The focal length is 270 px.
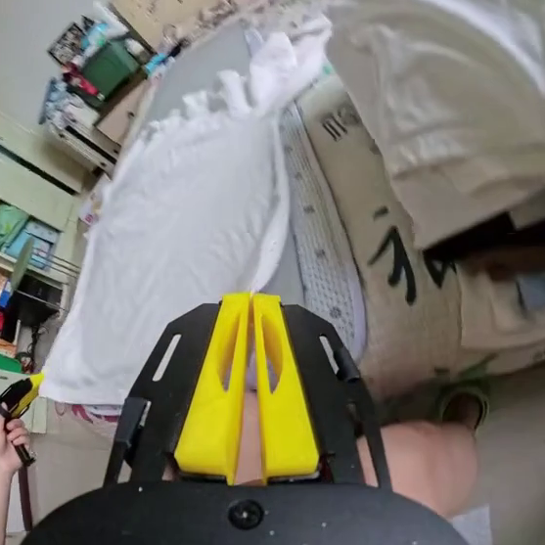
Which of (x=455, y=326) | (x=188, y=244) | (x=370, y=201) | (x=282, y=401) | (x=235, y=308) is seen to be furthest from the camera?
(x=188, y=244)

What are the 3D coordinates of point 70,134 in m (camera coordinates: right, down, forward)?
(-1.457, -1.074, 1.569)

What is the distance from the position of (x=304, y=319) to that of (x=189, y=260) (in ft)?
0.953

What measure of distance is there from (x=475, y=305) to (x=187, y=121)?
0.657m

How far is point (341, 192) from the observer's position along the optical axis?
1.010 feet

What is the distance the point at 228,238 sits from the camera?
1.127 feet

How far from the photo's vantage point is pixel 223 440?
0.193 feet

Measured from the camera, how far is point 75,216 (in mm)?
2091

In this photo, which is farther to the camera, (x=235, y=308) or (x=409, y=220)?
(x=409, y=220)

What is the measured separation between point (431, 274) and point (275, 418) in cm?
22.1

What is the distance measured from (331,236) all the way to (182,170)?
0.341 meters

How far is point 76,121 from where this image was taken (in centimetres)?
150.9

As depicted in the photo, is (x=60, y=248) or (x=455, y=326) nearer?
(x=455, y=326)

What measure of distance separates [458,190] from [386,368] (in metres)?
0.160

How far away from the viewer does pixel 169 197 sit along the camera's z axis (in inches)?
18.32

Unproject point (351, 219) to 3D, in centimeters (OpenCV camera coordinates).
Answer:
(8.5, -5.7, 28.7)

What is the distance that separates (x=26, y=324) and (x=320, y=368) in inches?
108.24

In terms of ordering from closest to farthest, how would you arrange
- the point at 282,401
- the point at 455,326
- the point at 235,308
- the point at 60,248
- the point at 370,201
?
the point at 282,401 → the point at 235,308 → the point at 455,326 → the point at 370,201 → the point at 60,248

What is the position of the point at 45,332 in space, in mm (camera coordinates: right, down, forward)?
(-1911, 464, 1785)

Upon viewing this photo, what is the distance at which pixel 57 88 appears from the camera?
1358 millimetres

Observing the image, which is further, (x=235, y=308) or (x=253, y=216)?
(x=253, y=216)

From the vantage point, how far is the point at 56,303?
1.676 meters

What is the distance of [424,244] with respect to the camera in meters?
0.219
